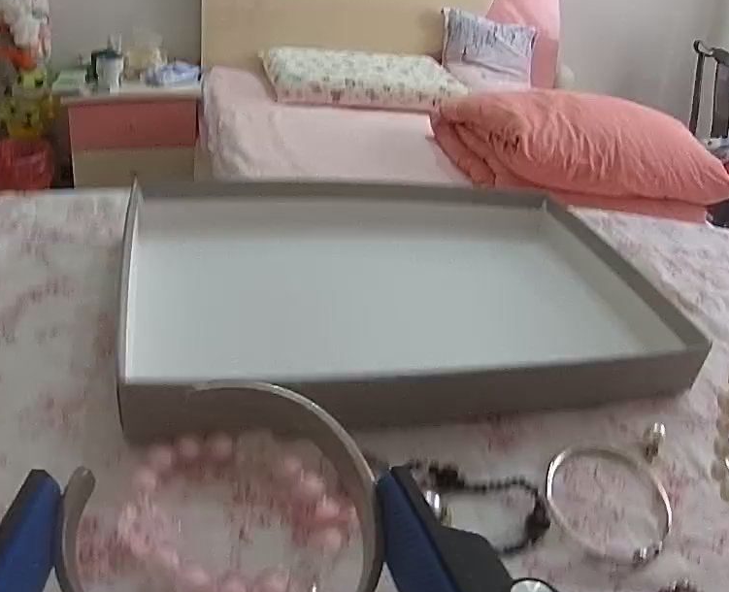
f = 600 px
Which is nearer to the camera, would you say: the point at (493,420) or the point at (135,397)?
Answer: the point at (135,397)
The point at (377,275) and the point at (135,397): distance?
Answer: 19.7 cm
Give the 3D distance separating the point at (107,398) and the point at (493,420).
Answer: 18.4 cm
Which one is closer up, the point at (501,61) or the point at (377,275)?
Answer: the point at (377,275)
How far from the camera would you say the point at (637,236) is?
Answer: 53.4 cm
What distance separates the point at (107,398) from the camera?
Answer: 24.9 cm
